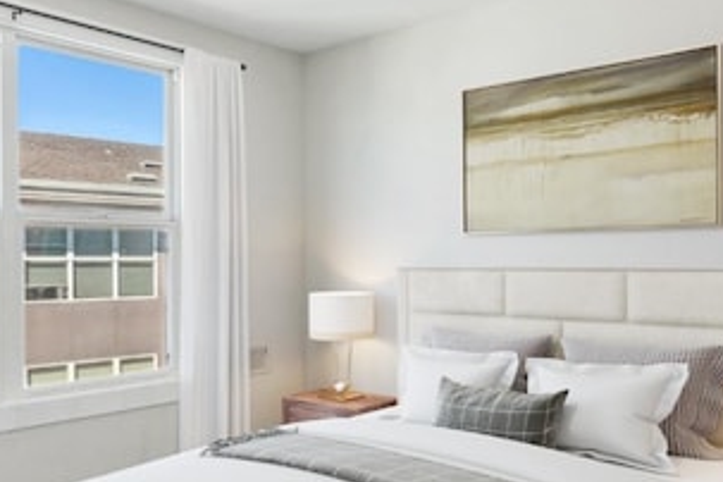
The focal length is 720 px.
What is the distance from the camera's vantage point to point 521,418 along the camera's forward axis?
255cm

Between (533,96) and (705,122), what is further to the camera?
(533,96)

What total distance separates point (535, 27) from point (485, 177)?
0.78 meters

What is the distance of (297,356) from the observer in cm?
464

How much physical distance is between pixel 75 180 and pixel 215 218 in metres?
0.72

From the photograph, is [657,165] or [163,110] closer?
[657,165]

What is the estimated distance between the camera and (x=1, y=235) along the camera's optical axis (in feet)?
11.6

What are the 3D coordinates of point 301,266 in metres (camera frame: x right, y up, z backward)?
(-0.36, -0.17, -4.72)

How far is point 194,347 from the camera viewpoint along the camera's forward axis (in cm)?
399

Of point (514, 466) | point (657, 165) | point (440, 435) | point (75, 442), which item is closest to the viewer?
point (514, 466)

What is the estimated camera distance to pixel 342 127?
4.47 m

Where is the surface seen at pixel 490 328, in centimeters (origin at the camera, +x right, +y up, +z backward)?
(65, -44, -352)

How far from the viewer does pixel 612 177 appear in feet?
10.5

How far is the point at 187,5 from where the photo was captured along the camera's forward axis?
394 centimetres

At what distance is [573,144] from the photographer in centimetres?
334

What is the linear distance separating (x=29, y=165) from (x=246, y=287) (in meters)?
1.25

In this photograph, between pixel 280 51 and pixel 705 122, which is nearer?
pixel 705 122

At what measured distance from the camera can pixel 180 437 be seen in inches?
157

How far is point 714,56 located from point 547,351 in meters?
1.47

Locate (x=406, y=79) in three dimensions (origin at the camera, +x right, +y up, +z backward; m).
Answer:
(0.28, 0.91, -4.11)

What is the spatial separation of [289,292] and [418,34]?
176 cm

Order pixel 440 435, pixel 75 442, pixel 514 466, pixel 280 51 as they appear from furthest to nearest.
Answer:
pixel 280 51
pixel 75 442
pixel 440 435
pixel 514 466

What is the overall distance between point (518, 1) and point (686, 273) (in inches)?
63.9
